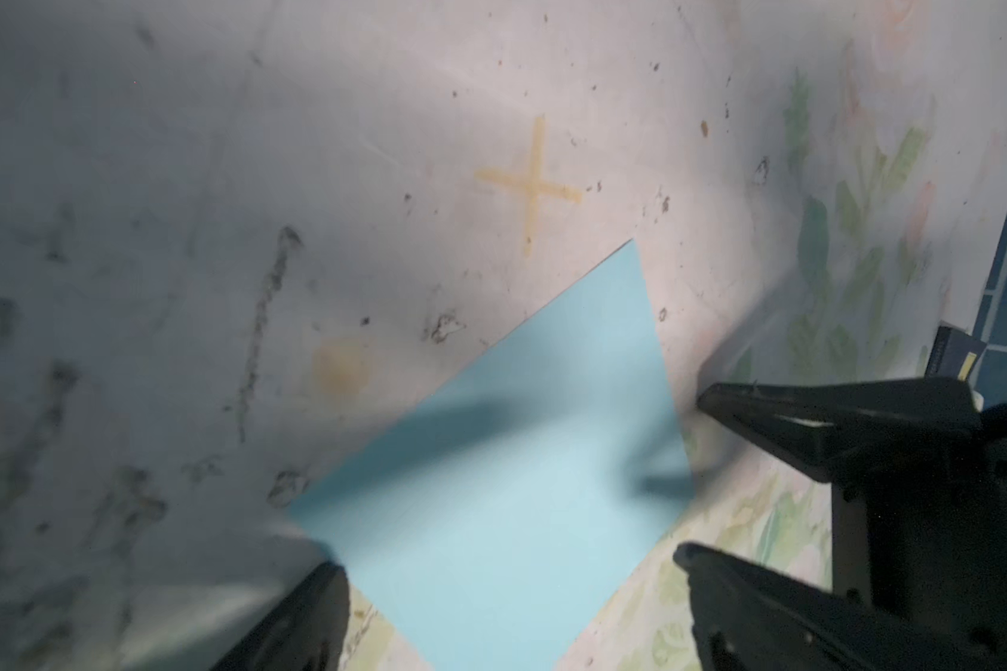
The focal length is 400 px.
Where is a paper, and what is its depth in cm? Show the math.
Pixel: (493, 517)
Edge pixels: (383, 613), (669, 393)
Apparent span = √((669 - 383)² + (613 - 393)²) = 361 px
Real span ≈ 11.6 cm
Distance = focal length · real span / apparent span = 400 · 11.6 / 361 = 12.9 cm
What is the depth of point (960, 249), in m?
0.362
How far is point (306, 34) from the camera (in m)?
0.072
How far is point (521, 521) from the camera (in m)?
0.126
